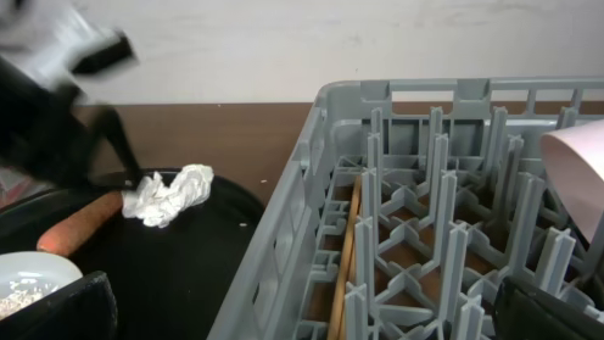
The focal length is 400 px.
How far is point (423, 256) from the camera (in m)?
0.32
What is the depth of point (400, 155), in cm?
43.4
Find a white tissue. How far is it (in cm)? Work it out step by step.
Position in the image: (154, 205)
Opposite edges: (129, 218), (209, 167)
Apparent size = sqrt((209 - 129)^2 + (218 - 167)^2) = 95 px
True size: about 9.7 cm
Distance = focal length * true size / apparent size = 400 * 9.7 / 95 = 40.8 cm
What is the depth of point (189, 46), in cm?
64.5
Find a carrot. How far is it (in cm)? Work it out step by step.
Position in the image: (67, 235)
Opposite edges: (46, 251), (120, 196)
Apparent size = sqrt((120 - 46)^2 + (251 - 196)^2) = 92 px
True size: about 8.9 cm
Distance = focal length * true size / apparent size = 400 * 8.9 / 92 = 38.7 cm
